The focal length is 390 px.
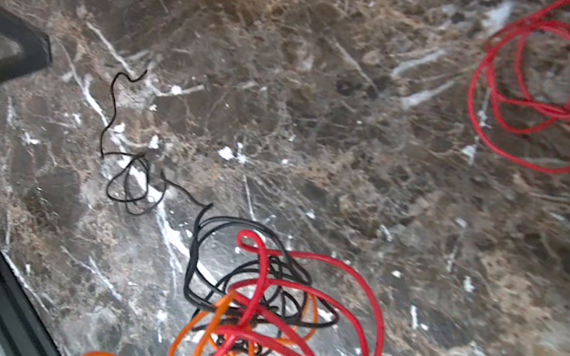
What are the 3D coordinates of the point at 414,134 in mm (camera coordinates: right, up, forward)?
(61, 20, 221)

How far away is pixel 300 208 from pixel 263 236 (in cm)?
2.7

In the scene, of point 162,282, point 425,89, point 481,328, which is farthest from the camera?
point 162,282

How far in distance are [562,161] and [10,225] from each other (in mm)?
410

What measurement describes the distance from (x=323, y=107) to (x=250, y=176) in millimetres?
57

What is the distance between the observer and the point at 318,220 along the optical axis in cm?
23.0

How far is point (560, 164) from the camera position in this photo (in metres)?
0.201

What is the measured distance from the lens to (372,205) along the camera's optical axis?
22.2 centimetres

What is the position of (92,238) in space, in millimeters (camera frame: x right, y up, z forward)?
(-158, -46, 289)

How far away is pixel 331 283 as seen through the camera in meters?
0.223

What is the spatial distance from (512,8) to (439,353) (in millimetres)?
153

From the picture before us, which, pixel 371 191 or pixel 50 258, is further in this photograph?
pixel 50 258

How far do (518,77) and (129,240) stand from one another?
0.242 m

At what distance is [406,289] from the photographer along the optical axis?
0.694ft

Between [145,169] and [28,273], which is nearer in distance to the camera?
[145,169]

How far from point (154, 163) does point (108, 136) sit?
0.056 meters

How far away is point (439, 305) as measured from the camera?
8.13 inches

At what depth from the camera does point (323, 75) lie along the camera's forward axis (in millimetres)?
241

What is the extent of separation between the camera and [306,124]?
0.788 ft

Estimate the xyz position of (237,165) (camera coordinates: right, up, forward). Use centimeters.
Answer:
(-3.2, 0.8, 25.2)

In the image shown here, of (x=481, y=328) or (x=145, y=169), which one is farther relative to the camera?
(x=145, y=169)

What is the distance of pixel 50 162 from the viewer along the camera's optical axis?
0.317 metres

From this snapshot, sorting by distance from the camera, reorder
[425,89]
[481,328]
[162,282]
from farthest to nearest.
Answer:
[162,282], [425,89], [481,328]
